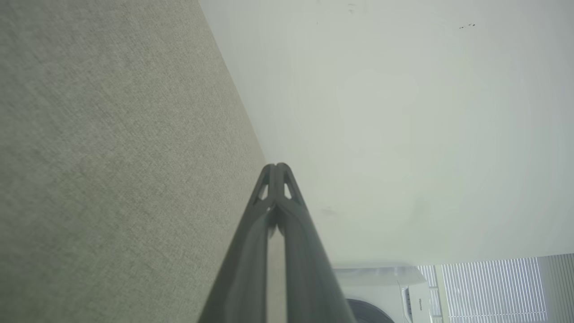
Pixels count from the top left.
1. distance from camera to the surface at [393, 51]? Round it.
I'd say 54 centimeters.
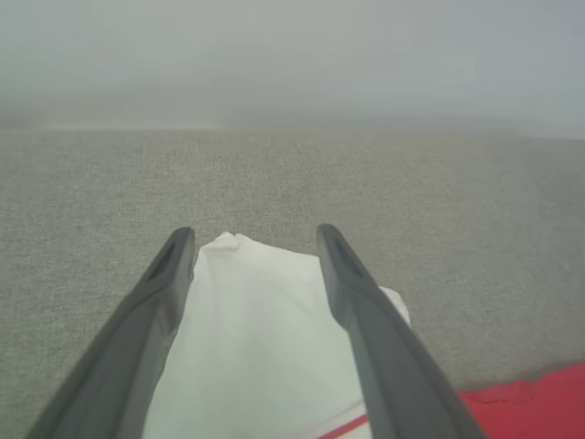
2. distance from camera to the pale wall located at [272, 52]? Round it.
I'd say 38 centimeters.
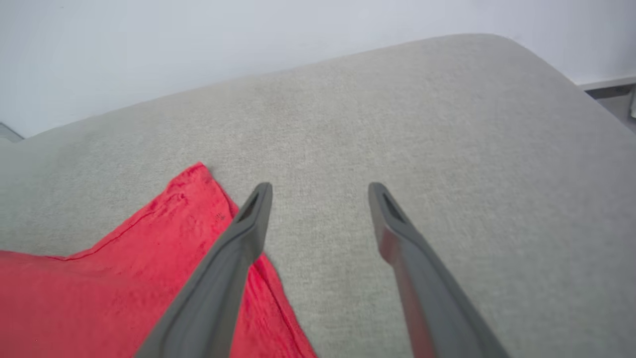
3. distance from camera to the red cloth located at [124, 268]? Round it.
I'd say 21 centimeters.
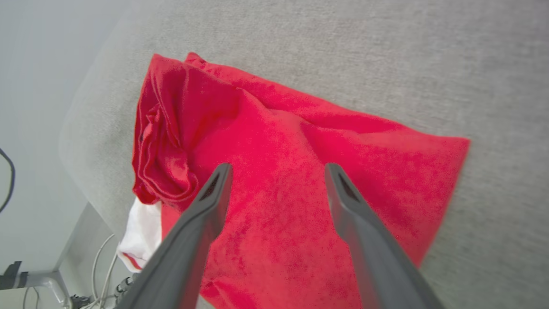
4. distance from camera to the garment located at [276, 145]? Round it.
I'd say 16 centimeters.
